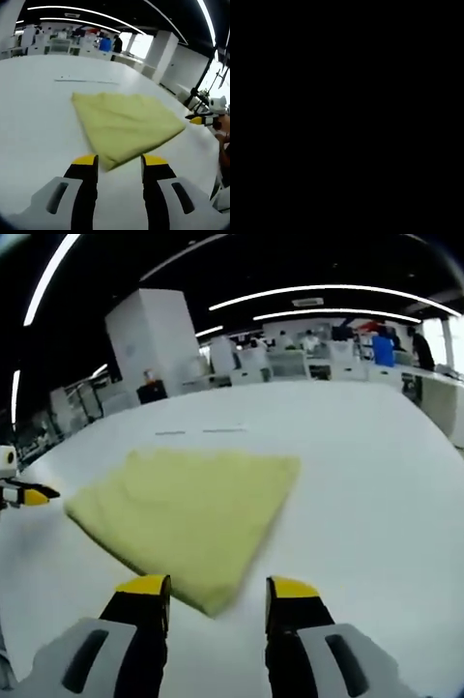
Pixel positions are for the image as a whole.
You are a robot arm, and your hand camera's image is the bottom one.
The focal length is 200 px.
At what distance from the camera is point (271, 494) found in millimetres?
213

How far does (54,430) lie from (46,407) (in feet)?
2.241

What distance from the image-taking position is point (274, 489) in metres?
0.220

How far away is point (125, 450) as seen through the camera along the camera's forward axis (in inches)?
19.38

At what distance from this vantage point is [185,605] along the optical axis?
12.3 cm

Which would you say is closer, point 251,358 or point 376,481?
point 376,481

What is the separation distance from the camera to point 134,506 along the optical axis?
24.2 cm

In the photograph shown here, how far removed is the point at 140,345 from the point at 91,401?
3119 millimetres

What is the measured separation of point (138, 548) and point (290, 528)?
14.8 centimetres

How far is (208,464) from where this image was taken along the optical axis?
307 millimetres

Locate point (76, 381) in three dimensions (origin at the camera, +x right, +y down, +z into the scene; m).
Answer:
(-3.972, -2.348, 3.916)

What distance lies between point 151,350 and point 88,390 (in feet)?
10.812

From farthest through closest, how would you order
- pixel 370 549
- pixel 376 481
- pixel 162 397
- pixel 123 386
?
pixel 123 386
pixel 162 397
pixel 376 481
pixel 370 549

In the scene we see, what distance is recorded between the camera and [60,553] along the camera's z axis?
184 mm

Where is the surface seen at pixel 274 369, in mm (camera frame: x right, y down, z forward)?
(461, -1016, 1975)

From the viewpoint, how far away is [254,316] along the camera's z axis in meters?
4.846

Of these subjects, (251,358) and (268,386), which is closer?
(268,386)
